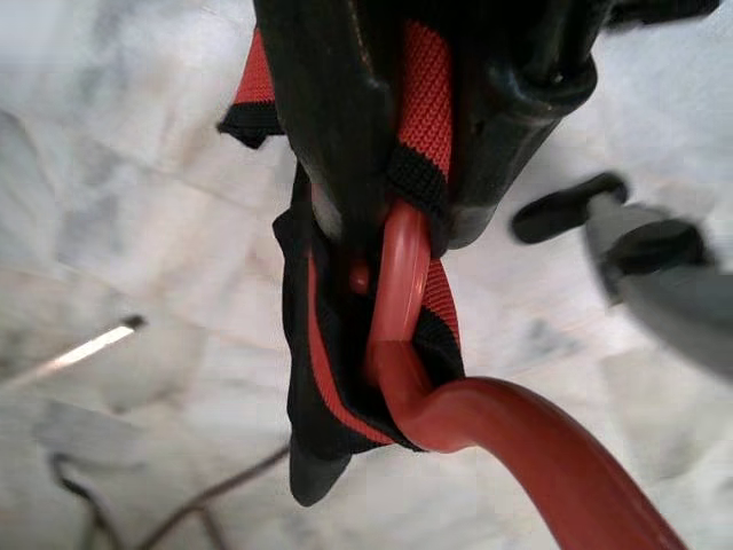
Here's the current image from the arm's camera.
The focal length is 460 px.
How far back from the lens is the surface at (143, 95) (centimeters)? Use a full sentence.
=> From the viewpoint of this photo, the surface at (143, 95) is 77.2 centimeters away.
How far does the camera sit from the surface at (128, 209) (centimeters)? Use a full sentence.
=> The surface at (128, 209) lies at roughly 85.3 centimeters from the camera.
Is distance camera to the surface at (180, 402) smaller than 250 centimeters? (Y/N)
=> Y
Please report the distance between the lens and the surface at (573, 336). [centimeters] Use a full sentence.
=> From the lens, the surface at (573, 336) is about 82.2 centimeters away.
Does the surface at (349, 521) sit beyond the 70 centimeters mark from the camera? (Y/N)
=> Y
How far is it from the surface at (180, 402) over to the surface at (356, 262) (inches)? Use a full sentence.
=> A string stretched from the surface at (180, 402) to the surface at (356, 262) would measure 40.6 inches.
